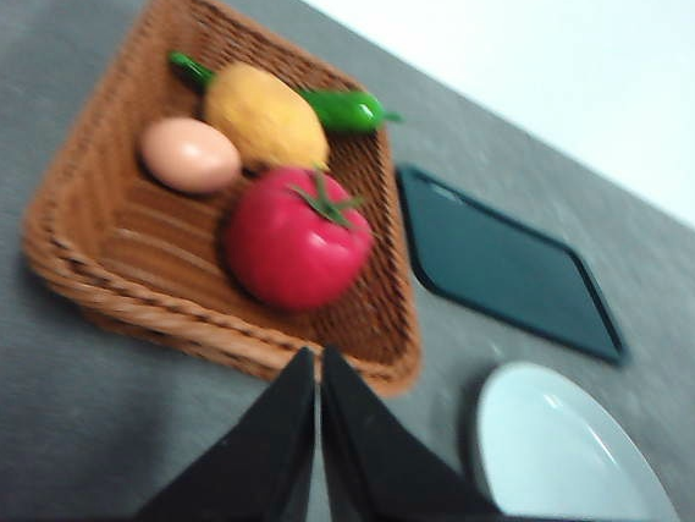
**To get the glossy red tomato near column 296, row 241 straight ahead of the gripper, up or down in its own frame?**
It's down in the gripper's frame.

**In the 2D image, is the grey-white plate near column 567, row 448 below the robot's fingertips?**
Yes.

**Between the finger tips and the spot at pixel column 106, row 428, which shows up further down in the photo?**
In the photo, the spot at pixel column 106, row 428 appears further down.

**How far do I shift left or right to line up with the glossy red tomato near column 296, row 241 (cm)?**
Around 1.2 cm left.

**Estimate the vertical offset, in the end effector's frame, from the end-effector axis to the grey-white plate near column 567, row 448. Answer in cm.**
It's 21.9 cm down in the gripper's frame.

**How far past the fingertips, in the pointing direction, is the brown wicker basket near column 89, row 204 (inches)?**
5.7 in in the pointing direction.

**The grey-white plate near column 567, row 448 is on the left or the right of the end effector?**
Right, judging by the image.

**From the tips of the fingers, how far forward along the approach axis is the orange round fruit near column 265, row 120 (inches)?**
Around 9.9 in to go.

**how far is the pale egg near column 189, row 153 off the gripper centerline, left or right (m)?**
Approximately 0.075 m left.

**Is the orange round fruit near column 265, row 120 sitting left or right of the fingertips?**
Easy: left.

